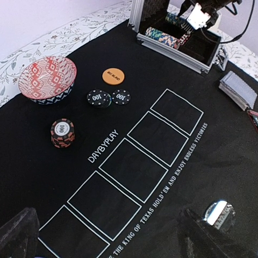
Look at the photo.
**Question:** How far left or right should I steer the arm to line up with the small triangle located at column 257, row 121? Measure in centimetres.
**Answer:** right: 35.5 cm

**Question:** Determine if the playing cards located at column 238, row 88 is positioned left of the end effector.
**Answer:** no

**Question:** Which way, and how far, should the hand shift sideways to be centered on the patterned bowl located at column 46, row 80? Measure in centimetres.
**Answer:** left: 13.4 cm

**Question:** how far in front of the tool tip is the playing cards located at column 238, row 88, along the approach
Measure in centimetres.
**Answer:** approx. 29.2 cm

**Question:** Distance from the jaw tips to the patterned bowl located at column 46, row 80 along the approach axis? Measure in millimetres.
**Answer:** approx. 322 mm

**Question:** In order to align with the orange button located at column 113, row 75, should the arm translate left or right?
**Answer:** right

